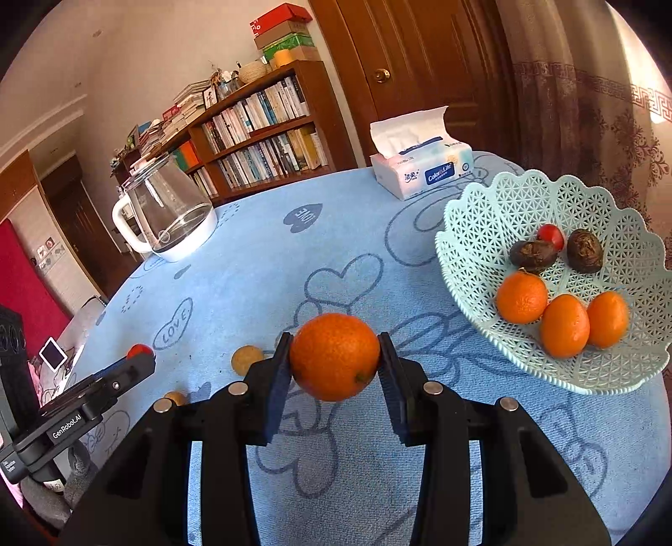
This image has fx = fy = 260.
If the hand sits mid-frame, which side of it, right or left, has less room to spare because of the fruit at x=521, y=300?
right

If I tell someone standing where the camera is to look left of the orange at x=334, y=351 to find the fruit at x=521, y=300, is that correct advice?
no

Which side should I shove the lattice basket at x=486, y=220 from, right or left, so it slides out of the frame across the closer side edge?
left

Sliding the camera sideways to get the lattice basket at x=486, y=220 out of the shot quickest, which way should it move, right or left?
left

